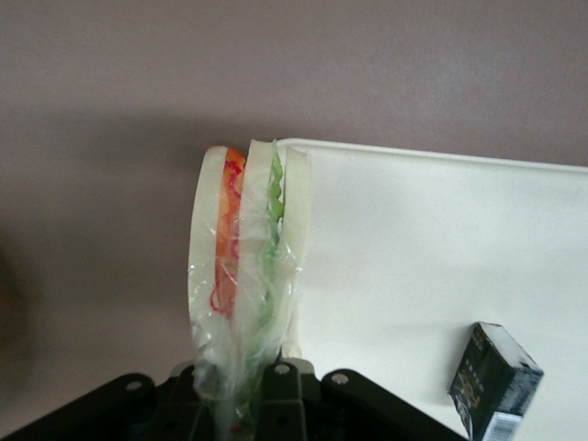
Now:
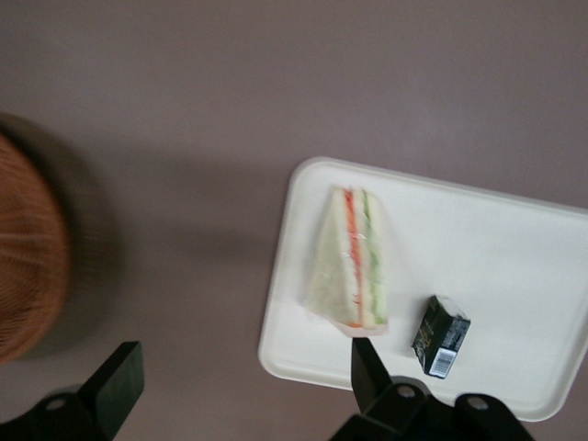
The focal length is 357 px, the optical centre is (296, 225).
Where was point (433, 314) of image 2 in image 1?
[479, 356]
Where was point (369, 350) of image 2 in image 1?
on the gripper
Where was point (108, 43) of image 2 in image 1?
out of view
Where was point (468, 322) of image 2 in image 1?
[539, 374]
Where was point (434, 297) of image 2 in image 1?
[477, 325]
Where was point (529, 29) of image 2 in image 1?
out of view
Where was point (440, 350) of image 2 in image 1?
[496, 415]
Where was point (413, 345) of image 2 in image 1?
[451, 393]
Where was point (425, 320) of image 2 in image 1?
[467, 361]
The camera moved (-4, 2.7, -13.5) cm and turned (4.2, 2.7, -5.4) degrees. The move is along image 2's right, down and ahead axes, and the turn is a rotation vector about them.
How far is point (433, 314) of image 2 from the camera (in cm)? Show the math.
Same point in image 1: (479, 356)
Lens distortion: small
Corrected for the turn = (479, 356) rotated by (-4.2, -2.7, 5.4) degrees = (449, 399)
Disparity in y = 399 - 314 = 85 px
Pixels from centre = 399 - 225 = 174 px
Depth = (focal length · move down - pixels from centre · move ahead) / disparity = (357 · 2.7 - 174 · (-13.5)) / 85 = (963.9 - (-2349)) / 85 = 3312.9 / 85 = 39.0 cm
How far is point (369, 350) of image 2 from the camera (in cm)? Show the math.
Same point in image 1: it moves with the camera, so can't triangulate
Depth by eye ≈ 13.3 cm
